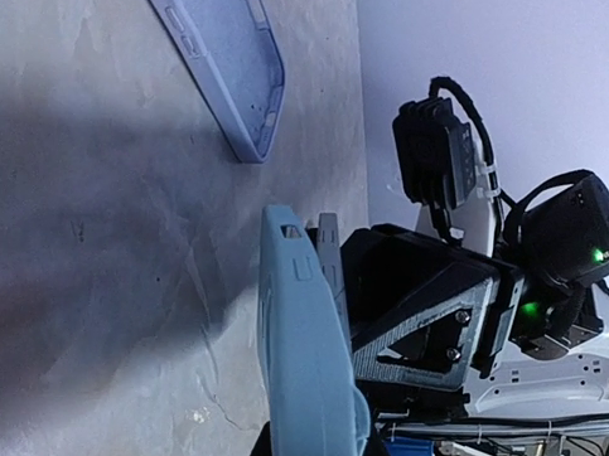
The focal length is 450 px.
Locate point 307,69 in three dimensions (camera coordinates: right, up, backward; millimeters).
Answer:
(2, 127, -343)

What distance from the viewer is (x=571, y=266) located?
0.814 feet

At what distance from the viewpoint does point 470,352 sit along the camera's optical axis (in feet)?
0.669

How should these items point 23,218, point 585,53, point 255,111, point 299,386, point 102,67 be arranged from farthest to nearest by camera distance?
1. point 585,53
2. point 255,111
3. point 102,67
4. point 23,218
5. point 299,386

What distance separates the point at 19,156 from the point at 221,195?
0.380ft

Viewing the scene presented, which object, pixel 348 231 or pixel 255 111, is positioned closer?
pixel 255 111

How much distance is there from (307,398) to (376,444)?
26mm

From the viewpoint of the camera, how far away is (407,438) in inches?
32.42

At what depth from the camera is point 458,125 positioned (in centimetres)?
19.6

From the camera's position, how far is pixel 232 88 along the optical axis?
0.683ft

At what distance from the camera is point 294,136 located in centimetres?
31.3

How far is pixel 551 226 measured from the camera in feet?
0.839

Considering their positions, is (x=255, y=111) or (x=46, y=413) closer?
(x=46, y=413)

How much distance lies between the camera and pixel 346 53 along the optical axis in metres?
0.504

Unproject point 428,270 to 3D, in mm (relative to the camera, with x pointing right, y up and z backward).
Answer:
(61, -21, -216)

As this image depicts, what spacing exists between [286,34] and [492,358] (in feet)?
0.812

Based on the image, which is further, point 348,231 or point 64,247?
point 348,231

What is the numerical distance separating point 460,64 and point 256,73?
51.1 centimetres

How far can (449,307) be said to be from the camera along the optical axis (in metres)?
0.196

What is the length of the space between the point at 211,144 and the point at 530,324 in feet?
0.797

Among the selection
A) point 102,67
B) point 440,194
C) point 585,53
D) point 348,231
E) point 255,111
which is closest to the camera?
point 102,67

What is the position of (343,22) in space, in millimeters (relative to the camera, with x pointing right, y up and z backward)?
(45, 241, -482)
